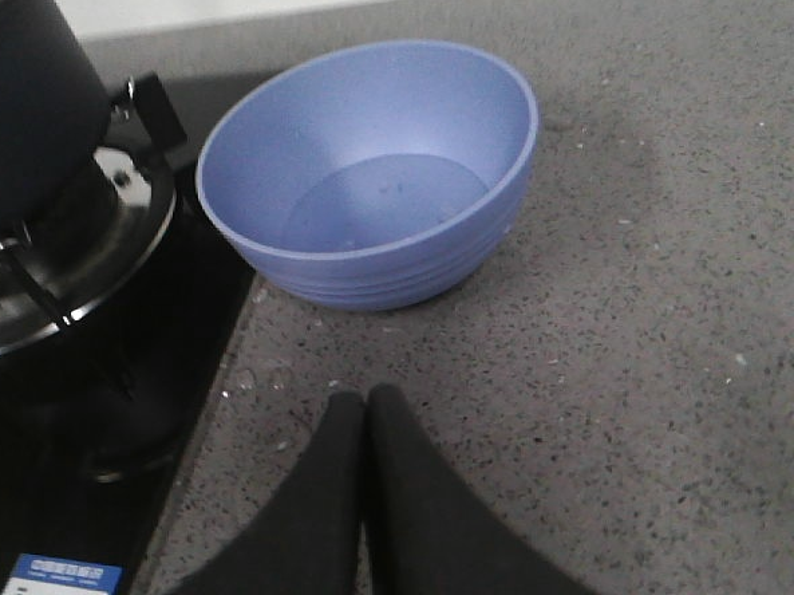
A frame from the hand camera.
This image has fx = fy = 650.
Question: how far ahead of the gripper tips is the light-blue bowl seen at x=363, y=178 along its axis
Give it in centimeters.
Answer: 24.3 cm.

Question: Could you tell me how far to the left or right the light-blue bowl is from the fingers, in centimeters?
Answer: Left: 0.1 cm.

